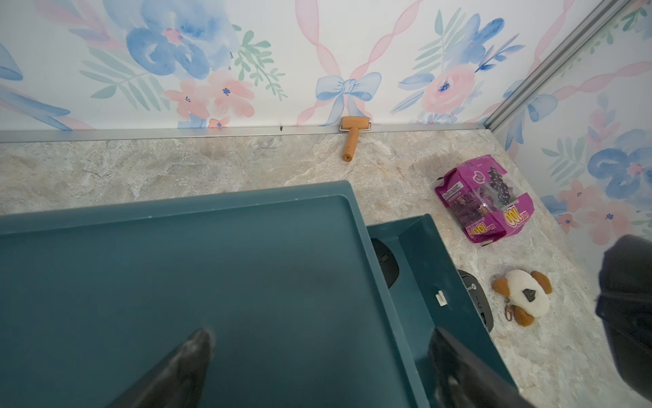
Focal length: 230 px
Q1. What's the distance from the claw tips to the open drawer seen at (x=419, y=247)?
A1. 0.247 m from the fingertips.

